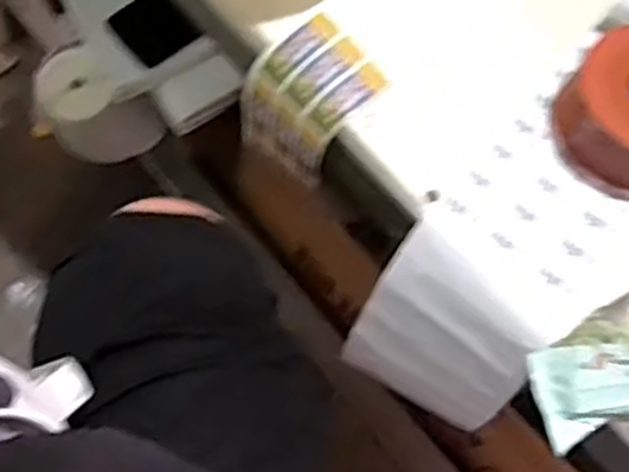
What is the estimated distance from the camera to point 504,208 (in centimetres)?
53.9

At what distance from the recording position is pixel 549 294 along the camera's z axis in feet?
1.703

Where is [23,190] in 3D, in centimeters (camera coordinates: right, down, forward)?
(-35.2, -5.5, 97.0)

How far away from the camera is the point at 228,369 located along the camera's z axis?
1.691 feet

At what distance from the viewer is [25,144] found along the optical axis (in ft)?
3.257

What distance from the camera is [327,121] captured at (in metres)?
0.551

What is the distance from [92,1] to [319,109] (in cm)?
42.4

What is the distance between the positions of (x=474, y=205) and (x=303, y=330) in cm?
46.1

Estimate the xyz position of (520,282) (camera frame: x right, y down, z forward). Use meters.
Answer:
(0.124, 0.028, 0.519)

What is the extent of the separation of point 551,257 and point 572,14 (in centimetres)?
18.6

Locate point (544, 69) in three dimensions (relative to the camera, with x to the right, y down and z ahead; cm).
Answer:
(15.5, -11.4, 58.0)

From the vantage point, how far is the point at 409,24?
1.878 ft

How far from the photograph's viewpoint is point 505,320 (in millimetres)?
520

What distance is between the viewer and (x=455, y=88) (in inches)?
22.23

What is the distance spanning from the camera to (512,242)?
1.728 ft
